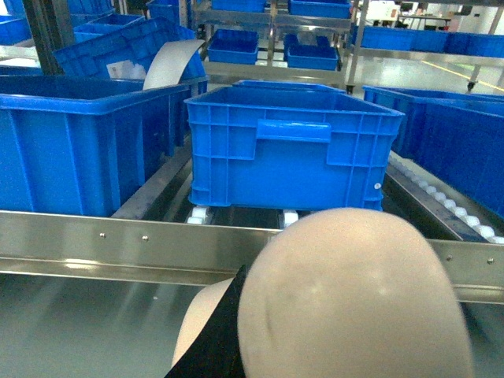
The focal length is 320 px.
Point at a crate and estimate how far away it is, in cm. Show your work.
Position in the image: (277, 146)
Opposite edges: (193, 141), (389, 151)
Size in the image = sqrt((389 - 193)**2 + (151 - 141)**2) = 196 px
Physical size ~ 28.8 cm
Distance = focal length * physical size / size in the image = 320 * 28.8 / 196 = 47.0 cm
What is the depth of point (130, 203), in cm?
47.1
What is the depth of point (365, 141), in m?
0.45
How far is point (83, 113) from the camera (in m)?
0.36
